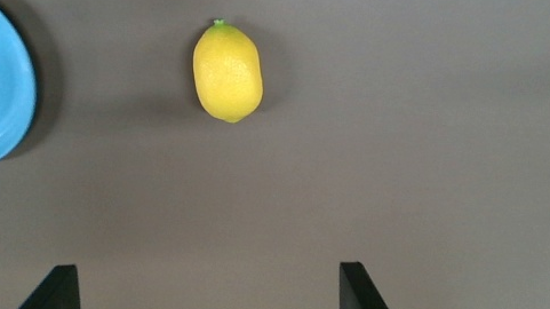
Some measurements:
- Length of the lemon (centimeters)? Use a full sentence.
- Along its longest axis, the lemon measures 9.3 centimeters.
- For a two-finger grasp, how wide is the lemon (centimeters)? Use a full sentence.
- A grasp on the lemon requires a jaw opening of about 5.5 centimeters.
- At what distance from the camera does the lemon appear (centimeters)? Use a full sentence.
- From the viewpoint of this photo, the lemon is 37.3 centimeters away.
